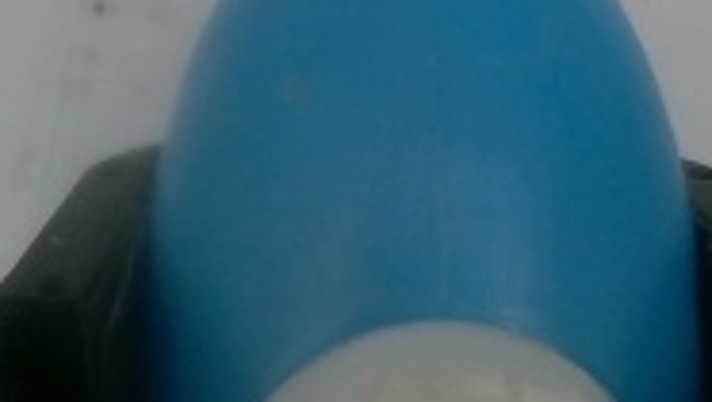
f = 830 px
### closest to cam between point (93, 132) and point (430, 212)?
A. point (430, 212) B. point (93, 132)
A.

### How far are point (93, 132) and point (1, 354) from each other?
A. 16.9 cm B. 10.3 cm
A.

### Point (675, 346) closer than 20 cm to the lens?
A. Yes B. No
A.

### how far is point (93, 312) from point (675, 346) in real life
A. 3.3 cm B. 2.0 cm C. 8.8 cm D. 5.4 cm
D.

### Need depth of point (93, 312) from the camera.
A. 3.8 cm B. 7.2 cm C. 13.4 cm
B.

### How far away does point (13, 400) sit from the point where this was shot?
A. 17.0 cm B. 7.1 cm C. 26.5 cm D. 11.0 cm
B.

